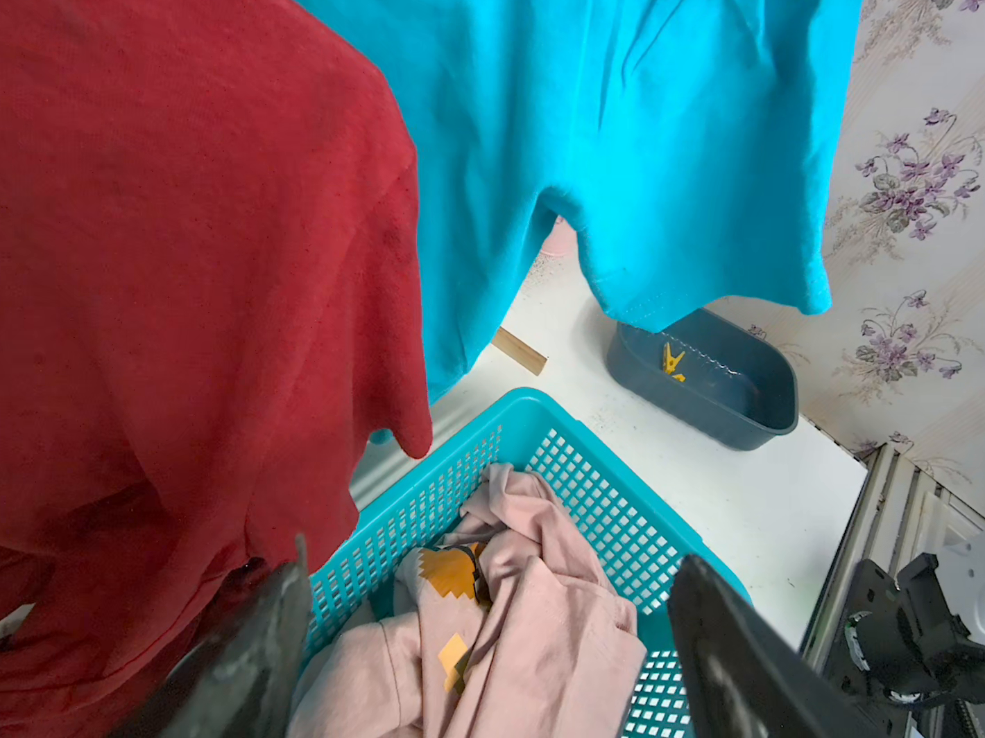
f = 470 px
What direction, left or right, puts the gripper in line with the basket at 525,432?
Right.

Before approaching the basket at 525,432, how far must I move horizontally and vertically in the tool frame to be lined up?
1.3 inches to the right, then 8.3 inches down.

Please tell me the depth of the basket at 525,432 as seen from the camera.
About 18.0 inches.

